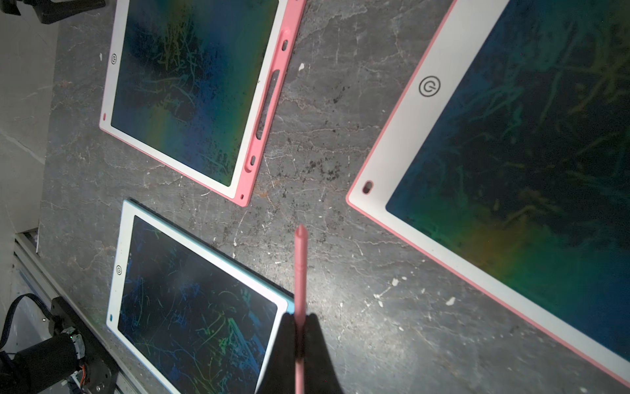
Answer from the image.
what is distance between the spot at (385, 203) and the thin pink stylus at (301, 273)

~10 cm

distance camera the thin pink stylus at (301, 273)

~9 cm

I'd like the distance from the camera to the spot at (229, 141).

~23 cm

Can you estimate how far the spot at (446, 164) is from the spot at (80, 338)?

~54 cm

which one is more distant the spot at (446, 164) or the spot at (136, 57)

The spot at (136, 57)

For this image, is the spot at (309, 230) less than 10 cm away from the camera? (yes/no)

No

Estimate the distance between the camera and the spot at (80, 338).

~35 cm

